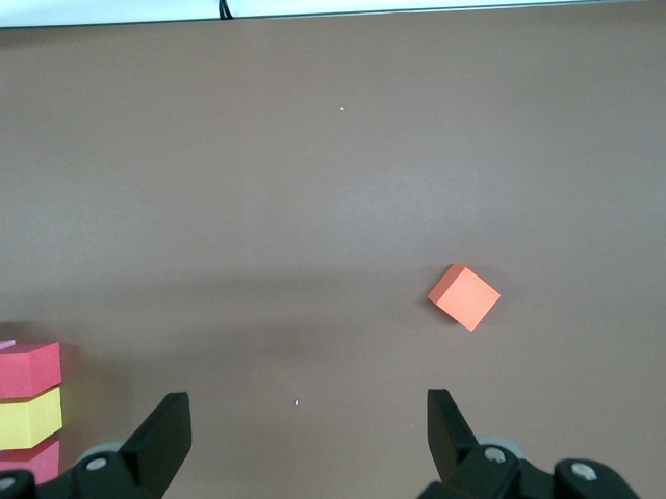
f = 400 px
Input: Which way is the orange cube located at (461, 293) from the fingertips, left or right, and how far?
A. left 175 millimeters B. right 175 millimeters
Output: B
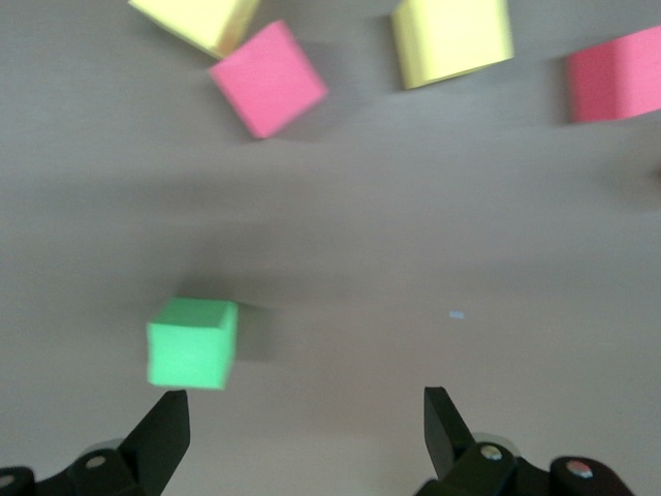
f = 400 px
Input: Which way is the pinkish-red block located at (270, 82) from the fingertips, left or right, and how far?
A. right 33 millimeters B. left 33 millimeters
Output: B
